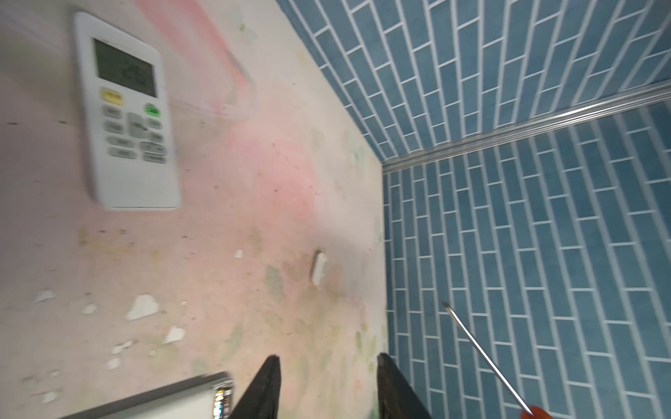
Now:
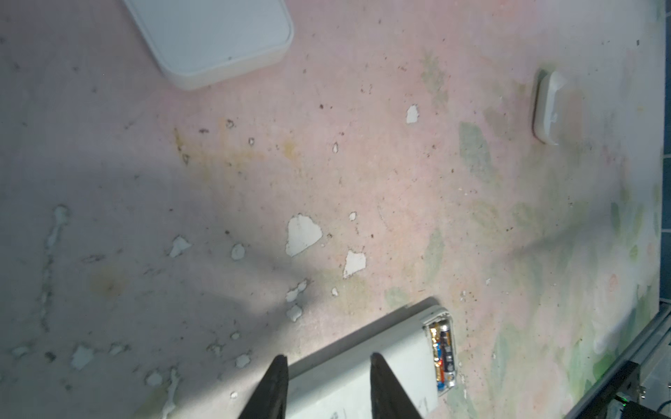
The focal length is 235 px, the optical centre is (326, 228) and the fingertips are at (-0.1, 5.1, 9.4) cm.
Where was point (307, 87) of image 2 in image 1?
[179, 226]
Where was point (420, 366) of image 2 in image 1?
[200, 417]
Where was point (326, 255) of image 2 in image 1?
[156, 325]
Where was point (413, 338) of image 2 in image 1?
[200, 394]
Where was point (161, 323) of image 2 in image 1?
out of view
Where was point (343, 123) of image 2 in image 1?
[195, 248]
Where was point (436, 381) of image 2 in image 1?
out of view
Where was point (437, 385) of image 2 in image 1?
out of view
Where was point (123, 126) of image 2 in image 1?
[50, 215]
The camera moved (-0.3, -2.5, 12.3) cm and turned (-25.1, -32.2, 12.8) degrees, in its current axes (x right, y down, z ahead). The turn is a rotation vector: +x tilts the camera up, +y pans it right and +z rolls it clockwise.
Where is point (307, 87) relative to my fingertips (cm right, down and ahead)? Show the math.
In image 1: (179, 226)
Lens distortion: small, but non-square pixels can throw off triangulation
Depth by eye ≈ 11.9 cm
Right of the camera ≈ -1.0 cm
Down from the camera ≈ -6.7 cm
From the fingertips = (right, down, depth) − fingertips = (-1.0, -6.7, 11.9) − (-0.1, 5.1, 9.4) = (-0.9, -11.8, 2.5) cm
Would closing now pinch that exact spot? no
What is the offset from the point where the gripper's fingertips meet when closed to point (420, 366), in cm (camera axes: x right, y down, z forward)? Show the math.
In image 1: (200, 417)
Lens distortion: small
Corrected for the turn = (200, 417) rotated by (25.1, 32.2, -12.8) degrees = (375, 281)
Parallax in y = 281 − 366 = -85 px
Pixels from centre = 281 − 228 = 53 px
Depth = (focal length × move down − pixels from centre × move ahead) / parallax = (235 × (-2.5) − 53 × 12.3) / (-85) = (-587.5 − 651.9) / (-85) = -1239.4 / (-85) = 14.6 cm
Right of the camera ≈ 5.8 cm
Down from the camera ≈ 8.0 cm
From the fingertips = (right, down, depth) − fingertips = (5.8, 8.0, 14.6) − (-0.1, 5.1, 9.4) = (5.9, 2.9, 5.2) cm
Would closing now pinch that exact spot? no
